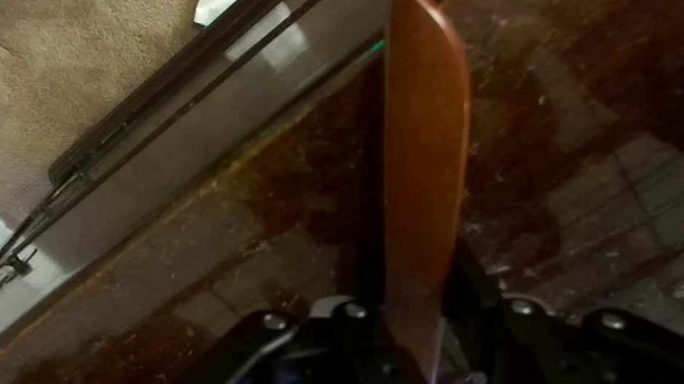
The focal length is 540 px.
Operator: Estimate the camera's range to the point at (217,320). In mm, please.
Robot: 179 millimetres.
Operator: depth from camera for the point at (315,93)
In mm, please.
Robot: 148 millimetres.
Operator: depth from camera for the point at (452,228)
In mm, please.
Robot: 149 millimetres.
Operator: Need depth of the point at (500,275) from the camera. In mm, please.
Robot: 178 millimetres.
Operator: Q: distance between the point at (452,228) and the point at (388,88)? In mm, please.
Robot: 43 millimetres.
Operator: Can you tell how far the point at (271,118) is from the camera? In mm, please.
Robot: 154 millimetres.
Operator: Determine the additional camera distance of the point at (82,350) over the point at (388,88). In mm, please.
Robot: 47 millimetres.
